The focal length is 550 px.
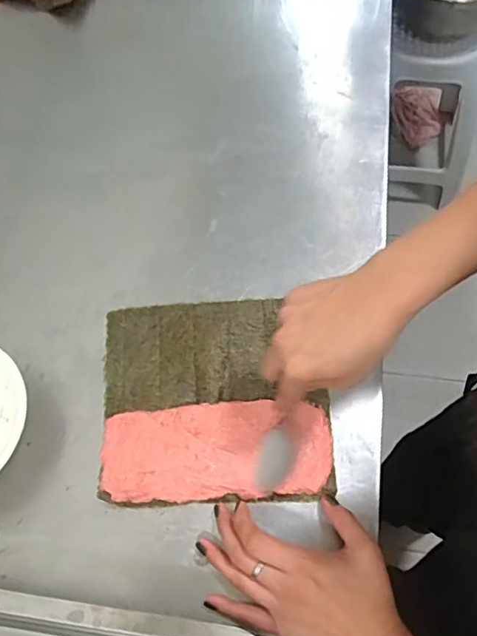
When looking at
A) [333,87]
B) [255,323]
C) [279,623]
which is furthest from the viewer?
[333,87]

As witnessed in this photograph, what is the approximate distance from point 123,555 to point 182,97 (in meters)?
0.486

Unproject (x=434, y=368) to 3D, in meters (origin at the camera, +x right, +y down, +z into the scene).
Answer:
(0.460, 0.120, 1.272)

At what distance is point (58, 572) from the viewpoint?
0.438 meters

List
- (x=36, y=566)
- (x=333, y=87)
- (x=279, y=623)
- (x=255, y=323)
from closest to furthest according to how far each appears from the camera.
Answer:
1. (x=279, y=623)
2. (x=36, y=566)
3. (x=255, y=323)
4. (x=333, y=87)

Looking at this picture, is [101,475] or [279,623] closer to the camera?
[279,623]

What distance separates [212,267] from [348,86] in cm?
27.6

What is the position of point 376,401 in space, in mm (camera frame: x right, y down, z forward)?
(125, 75, 489)

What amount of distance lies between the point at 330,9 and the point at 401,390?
2.700ft

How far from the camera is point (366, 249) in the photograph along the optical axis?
1.784ft

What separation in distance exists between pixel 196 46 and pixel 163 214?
0.790 feet

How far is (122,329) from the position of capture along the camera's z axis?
521 millimetres

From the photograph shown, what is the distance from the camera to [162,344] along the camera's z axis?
1.680 ft

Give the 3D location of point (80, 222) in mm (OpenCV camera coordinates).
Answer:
(-166, -100, 583)

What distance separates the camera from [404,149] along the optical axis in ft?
5.284

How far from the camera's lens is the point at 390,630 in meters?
0.368

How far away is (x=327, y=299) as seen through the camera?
1.203 ft

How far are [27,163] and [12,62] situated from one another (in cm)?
15.2

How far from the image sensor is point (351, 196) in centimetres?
57.2

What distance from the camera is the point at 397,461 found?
1.128 meters

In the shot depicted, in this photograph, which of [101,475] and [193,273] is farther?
[193,273]

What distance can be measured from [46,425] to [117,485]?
0.290ft

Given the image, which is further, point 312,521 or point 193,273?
point 193,273
